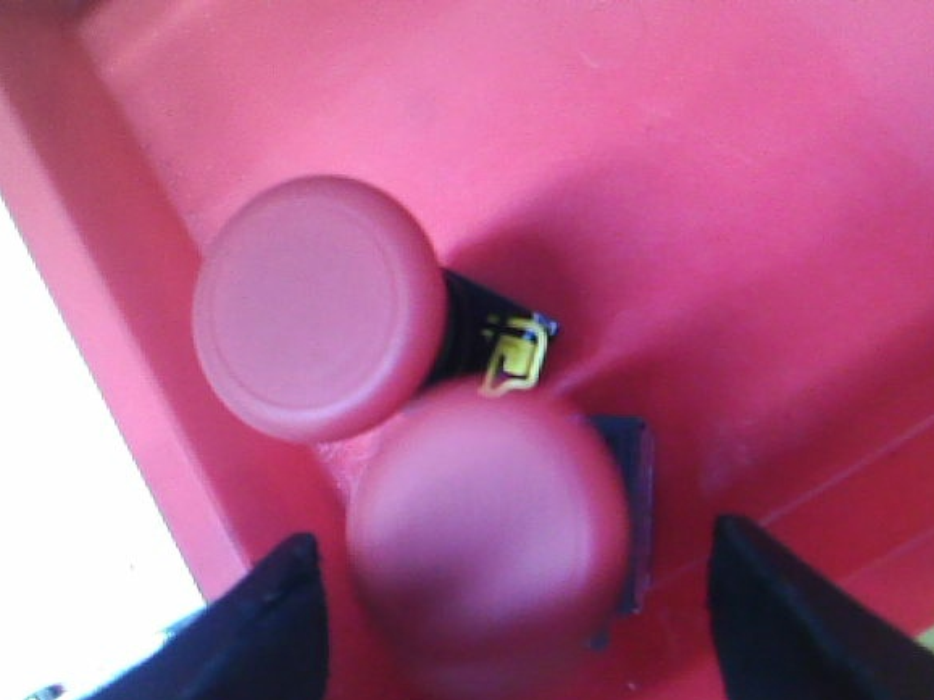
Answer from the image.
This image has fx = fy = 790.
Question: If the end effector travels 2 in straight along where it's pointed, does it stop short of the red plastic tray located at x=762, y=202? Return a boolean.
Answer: true

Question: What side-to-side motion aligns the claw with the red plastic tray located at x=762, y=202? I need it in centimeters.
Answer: right 5.1 cm

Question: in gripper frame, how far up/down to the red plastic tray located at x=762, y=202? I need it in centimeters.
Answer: up 4.4 cm

